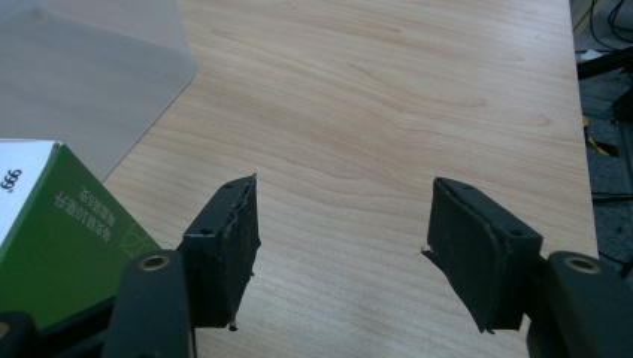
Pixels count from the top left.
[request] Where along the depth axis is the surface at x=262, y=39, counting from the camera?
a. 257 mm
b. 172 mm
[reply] a
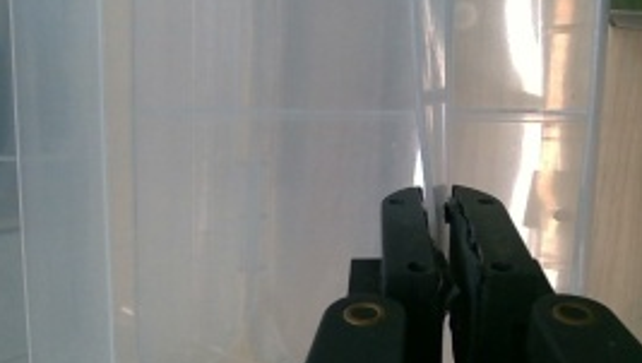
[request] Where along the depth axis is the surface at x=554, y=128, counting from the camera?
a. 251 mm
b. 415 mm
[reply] a
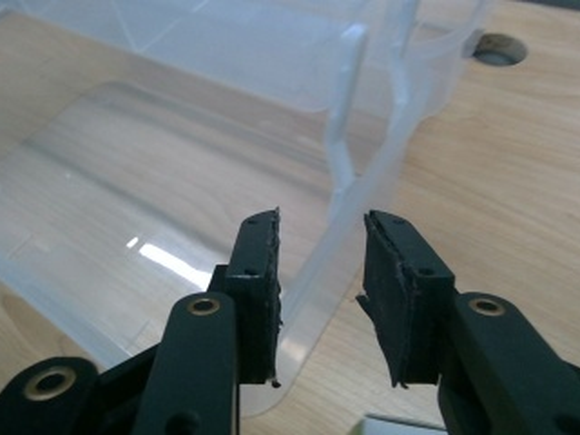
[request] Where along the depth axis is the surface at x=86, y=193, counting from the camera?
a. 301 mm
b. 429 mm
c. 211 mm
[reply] a
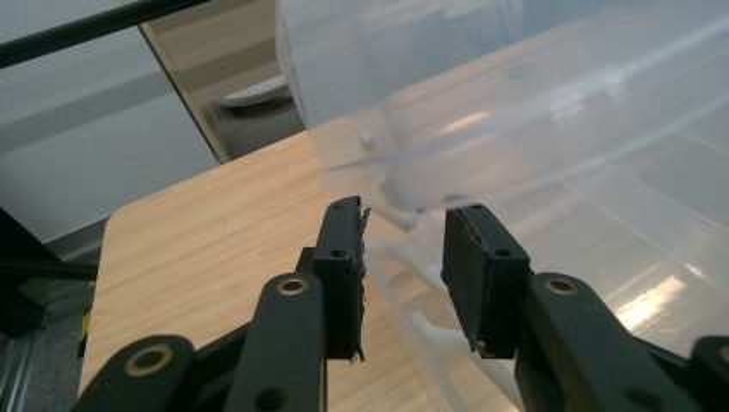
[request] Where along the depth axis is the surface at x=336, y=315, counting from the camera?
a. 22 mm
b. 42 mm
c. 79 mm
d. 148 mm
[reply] c
